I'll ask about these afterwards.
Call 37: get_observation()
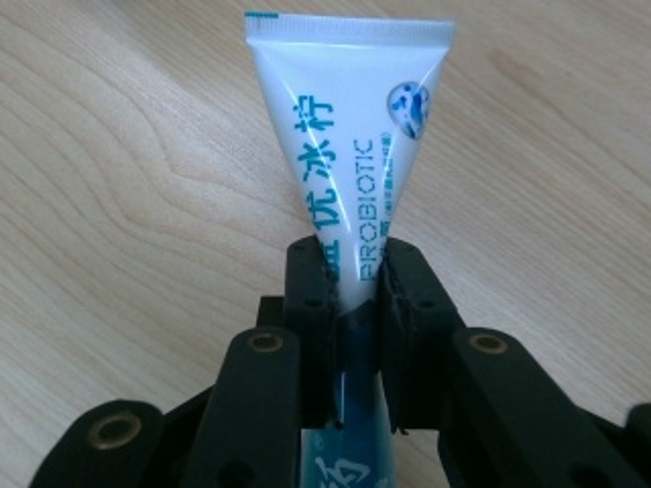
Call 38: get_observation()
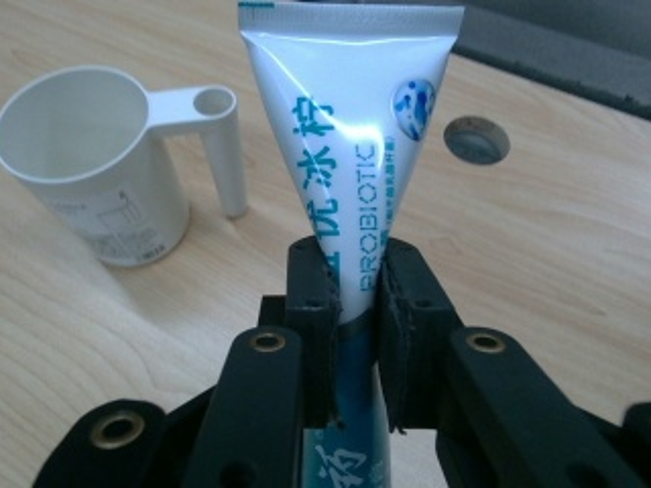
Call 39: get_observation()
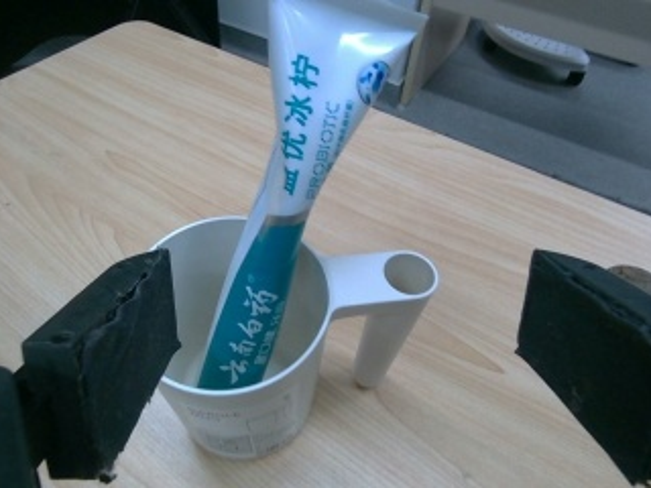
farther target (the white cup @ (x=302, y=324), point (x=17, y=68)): point (x=17, y=68)
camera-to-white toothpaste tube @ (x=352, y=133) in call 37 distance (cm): 8.5
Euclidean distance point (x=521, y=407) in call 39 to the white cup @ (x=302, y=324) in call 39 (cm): 13.6
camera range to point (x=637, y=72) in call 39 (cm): 175.7
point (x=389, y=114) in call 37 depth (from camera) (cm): 8.5
